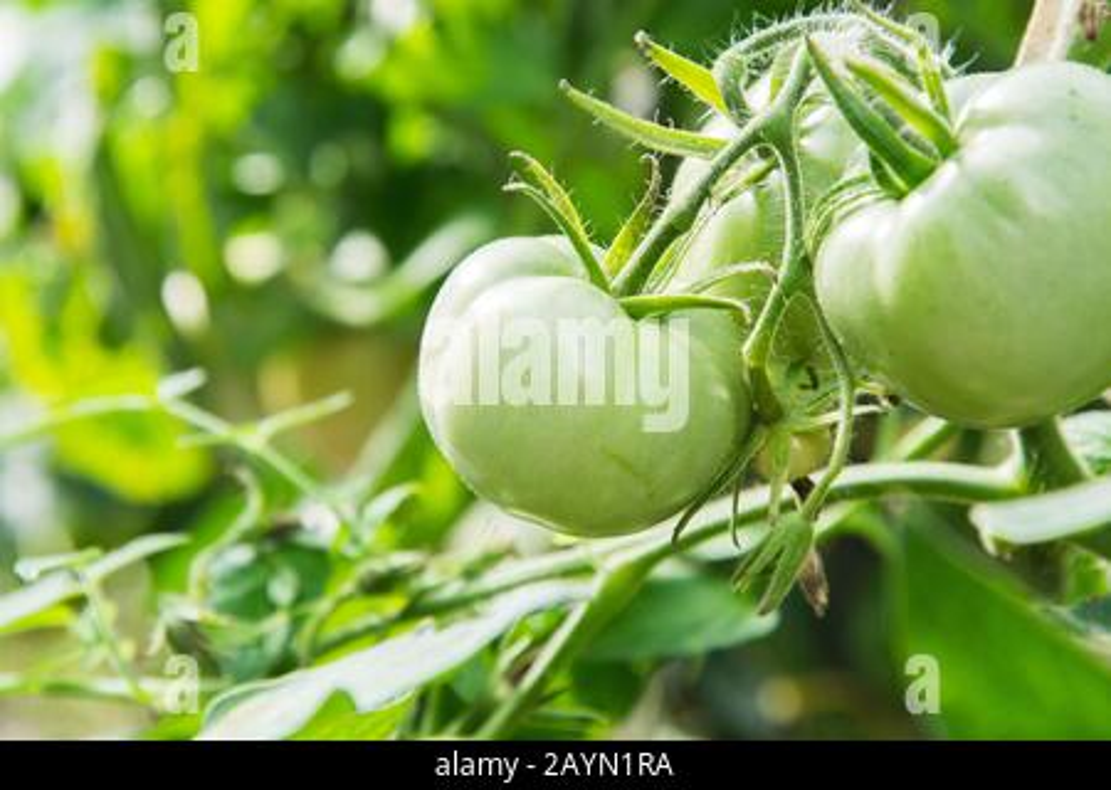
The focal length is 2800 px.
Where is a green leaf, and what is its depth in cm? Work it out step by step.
Position in the image: (374, 672)
Opposite edges: (201, 736), (581, 593)
Size in the image = √((581 - 201)² + (736 - 593)²) = 406 px
Real size ≈ 9.6 cm
Depth = focal length · real size / size in the image = 2800 · 9.6 / 406 = 66.2 cm
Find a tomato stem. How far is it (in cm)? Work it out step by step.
Position in the image: (699, 532)
Opposite edges: (314, 650), (1011, 472)
Size in the image = √((1011 - 314)² + (650 - 472)²) = 719 px
Real size ≈ 18.6 cm
Depth = focal length · real size / size in the image = 2800 · 18.6 / 719 = 72.4 cm
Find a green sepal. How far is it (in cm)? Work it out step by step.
Position in the image: (645, 129)
Opposite edges: (561, 90), (714, 154)
Size in the image = √((714 - 561)² + (154 - 90)²) = 166 px
Real size ≈ 3.5 cm
Depth = focal length · real size / size in the image = 2800 · 3.5 / 166 = 59.0 cm
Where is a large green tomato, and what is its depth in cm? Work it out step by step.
Position in the image: (549, 406)
Opposite edges: (428, 324), (727, 460)
Size in the image = √((727 - 428)² + (460 - 324)²) = 328 px
Real size ≈ 6.8 cm
Depth = focal length · real size / size in the image = 2800 · 6.8 / 328 = 58.0 cm
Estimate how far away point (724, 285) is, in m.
0.602
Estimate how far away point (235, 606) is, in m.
0.836
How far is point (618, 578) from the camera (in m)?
0.732
